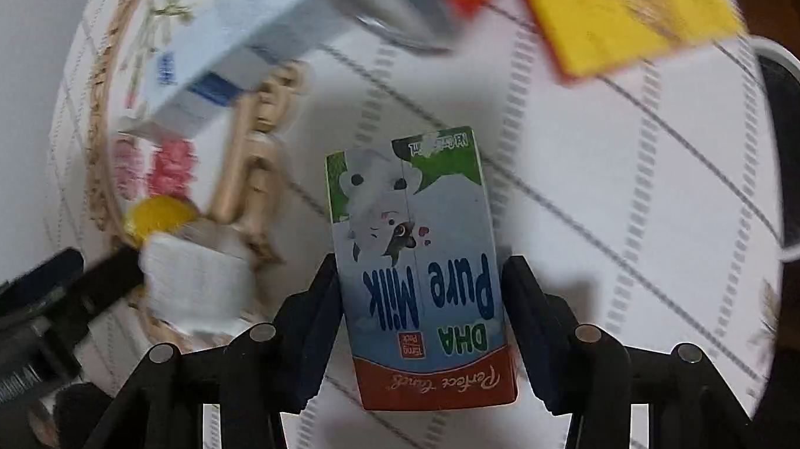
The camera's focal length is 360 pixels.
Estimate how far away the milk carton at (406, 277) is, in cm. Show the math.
Actual size ~ 4.7 cm
Endpoints: (340, 288), (497, 263)
Apparent size = sqrt((497 - 340)**2 + (288 - 263)**2) = 159 px
Depth = focal length * actual size / apparent size = 360 * 4.7 / 159 = 10.6 cm
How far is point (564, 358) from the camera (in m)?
0.07
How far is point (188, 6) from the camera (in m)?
0.18
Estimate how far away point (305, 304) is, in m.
0.09
